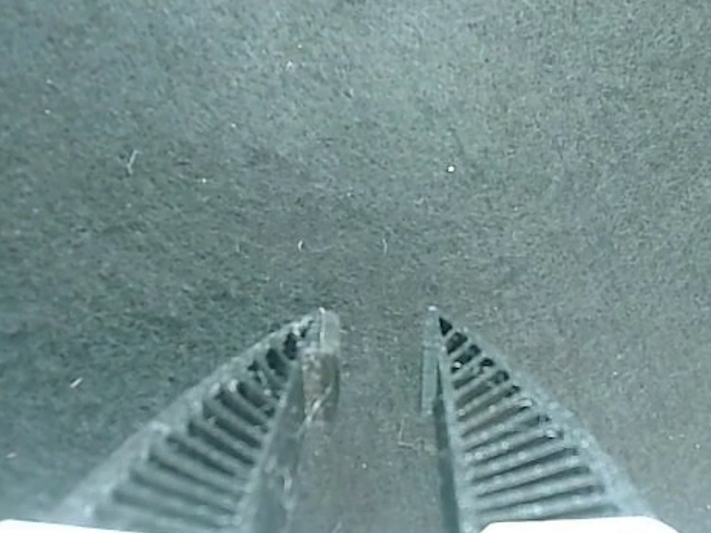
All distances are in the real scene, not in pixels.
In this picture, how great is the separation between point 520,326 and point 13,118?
0.351 ft

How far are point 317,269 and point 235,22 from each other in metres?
0.052

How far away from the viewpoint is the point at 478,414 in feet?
0.338

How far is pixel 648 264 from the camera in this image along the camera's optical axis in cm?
15.5

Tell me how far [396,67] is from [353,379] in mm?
65

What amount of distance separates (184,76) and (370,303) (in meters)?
0.058

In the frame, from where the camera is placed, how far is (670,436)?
154 millimetres

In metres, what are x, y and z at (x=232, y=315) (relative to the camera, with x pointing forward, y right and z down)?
(0.136, -0.024, 0.009)

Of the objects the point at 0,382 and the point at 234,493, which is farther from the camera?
the point at 0,382

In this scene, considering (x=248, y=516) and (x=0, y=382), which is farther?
(x=0, y=382)

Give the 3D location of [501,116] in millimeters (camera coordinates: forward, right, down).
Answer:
(150, 32, -33)

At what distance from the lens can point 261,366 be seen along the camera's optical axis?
114 millimetres

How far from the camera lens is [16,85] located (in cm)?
13.0

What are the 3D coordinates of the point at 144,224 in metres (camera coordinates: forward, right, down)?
(0.133, -0.040, -0.008)

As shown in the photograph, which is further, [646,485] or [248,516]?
[646,485]

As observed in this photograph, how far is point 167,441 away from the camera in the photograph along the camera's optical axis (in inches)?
3.80

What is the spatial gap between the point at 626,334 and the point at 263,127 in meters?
0.090

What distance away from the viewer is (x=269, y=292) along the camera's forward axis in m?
0.137

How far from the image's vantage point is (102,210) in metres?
0.132

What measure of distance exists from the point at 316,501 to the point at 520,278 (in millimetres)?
61

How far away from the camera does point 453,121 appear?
0.484 ft
